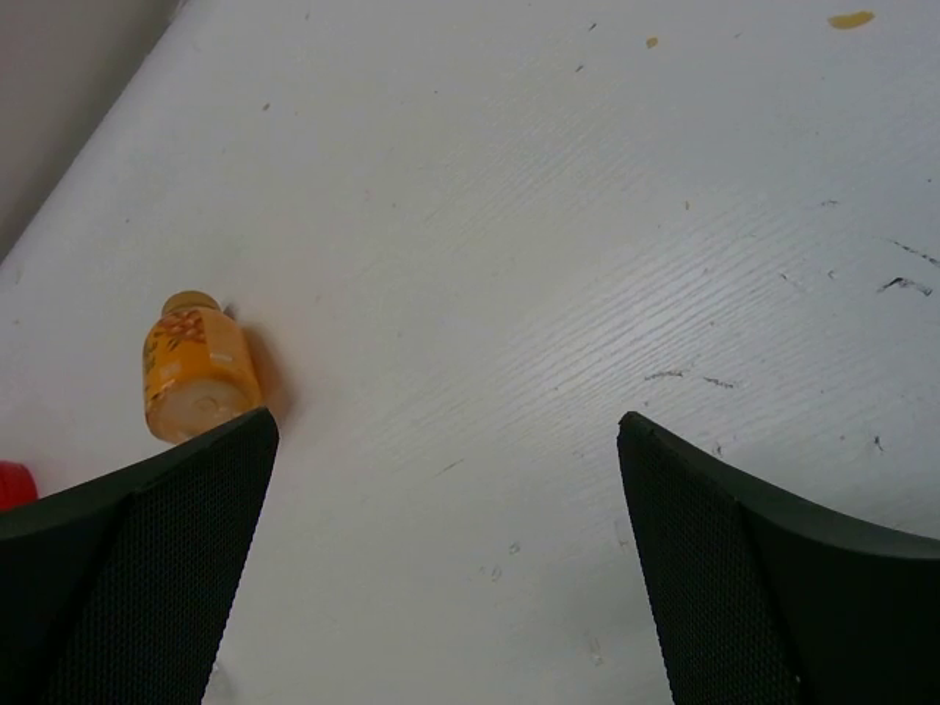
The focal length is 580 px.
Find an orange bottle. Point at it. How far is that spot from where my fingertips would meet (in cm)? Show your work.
Where the fingertips would meet: at (445, 425), depth ~ 14.9 cm
Orange bottle: at (199, 372), depth ~ 32.6 cm
Forward = object depth - fingertip depth = 32.6 - 14.9 = 17.7 cm
Right of the fingertips ~ -14.8 cm
Down from the fingertips ~ -1.0 cm
Straight-line distance = sqrt(forward**2 + right**2 + down**2) = sqrt(17.7**2 + (-14.8)**2 + (-1.0)**2) = 23.1 cm
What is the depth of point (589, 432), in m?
0.248
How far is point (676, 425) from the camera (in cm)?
22.8
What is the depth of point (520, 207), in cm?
28.7
